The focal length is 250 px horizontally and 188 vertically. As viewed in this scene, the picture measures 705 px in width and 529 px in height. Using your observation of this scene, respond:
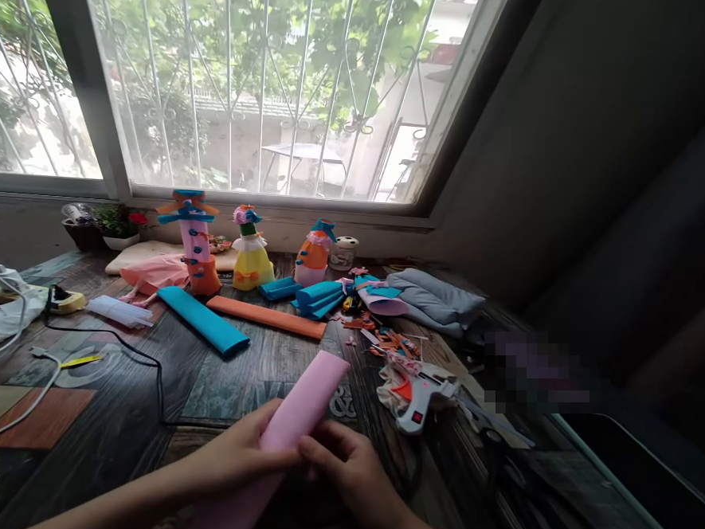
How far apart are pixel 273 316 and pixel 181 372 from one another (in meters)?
0.19

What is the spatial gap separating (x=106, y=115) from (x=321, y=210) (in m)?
0.65

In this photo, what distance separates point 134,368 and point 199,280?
0.24 m

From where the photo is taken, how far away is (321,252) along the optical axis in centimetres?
58.0

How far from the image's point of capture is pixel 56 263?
483mm

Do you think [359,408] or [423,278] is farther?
[423,278]

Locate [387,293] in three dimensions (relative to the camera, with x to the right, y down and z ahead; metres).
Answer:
(0.066, 0.079, 0.562)

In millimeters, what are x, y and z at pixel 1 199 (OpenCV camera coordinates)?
(-993, -246, 480)

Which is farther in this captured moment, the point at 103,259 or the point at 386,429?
the point at 103,259

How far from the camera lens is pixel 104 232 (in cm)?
55.4

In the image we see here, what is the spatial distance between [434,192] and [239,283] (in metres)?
0.66

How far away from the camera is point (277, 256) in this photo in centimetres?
78.0

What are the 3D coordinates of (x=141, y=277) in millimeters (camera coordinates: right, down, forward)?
(-457, 40, 453)

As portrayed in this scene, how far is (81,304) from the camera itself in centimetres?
37.8

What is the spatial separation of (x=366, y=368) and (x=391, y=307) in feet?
0.55

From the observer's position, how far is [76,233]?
537 mm

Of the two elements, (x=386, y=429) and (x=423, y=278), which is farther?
(x=423, y=278)

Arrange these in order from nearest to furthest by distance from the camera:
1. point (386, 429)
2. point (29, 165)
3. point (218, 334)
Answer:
1. point (386, 429)
2. point (218, 334)
3. point (29, 165)

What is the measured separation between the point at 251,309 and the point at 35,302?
40.0 cm

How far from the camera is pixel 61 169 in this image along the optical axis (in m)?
1.79

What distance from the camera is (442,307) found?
0.59 meters

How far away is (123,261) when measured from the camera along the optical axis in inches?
20.39

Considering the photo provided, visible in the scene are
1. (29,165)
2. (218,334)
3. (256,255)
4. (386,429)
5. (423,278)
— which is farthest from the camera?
(29,165)
